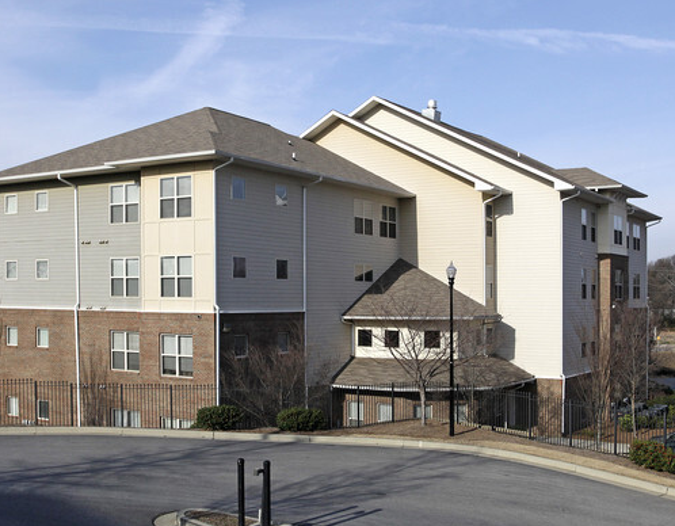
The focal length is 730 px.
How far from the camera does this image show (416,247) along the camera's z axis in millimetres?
34300

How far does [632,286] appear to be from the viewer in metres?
43.1

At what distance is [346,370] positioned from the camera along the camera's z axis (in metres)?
30.7

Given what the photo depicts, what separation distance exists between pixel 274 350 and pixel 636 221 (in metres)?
27.3

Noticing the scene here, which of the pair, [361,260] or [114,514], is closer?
[114,514]

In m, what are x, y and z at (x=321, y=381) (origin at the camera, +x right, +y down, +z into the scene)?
(-0.63, 4.77, 29.20)

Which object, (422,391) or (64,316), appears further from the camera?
(64,316)

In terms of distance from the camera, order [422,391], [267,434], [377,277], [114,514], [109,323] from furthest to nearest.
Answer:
1. [377,277]
2. [109,323]
3. [422,391]
4. [267,434]
5. [114,514]

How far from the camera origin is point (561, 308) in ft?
102

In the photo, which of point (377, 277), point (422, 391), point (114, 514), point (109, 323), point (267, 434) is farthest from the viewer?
point (377, 277)

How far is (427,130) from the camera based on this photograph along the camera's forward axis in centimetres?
3517

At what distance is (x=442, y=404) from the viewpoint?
29.0 meters

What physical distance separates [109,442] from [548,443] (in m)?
11.3

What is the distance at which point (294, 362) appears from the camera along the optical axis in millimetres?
27334

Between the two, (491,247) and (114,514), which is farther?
(491,247)

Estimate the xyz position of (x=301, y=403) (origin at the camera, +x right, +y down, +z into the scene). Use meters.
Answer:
(-1.35, 5.25, 27.20)

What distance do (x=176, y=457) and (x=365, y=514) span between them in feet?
20.1

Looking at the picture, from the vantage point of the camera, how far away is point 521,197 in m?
32.4

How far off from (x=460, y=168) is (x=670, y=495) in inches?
833

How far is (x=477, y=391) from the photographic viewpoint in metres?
29.0

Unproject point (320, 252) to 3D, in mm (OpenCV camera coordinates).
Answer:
(-701, -421, 29849)

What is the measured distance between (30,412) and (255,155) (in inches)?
613

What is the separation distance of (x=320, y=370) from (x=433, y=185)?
10.6m
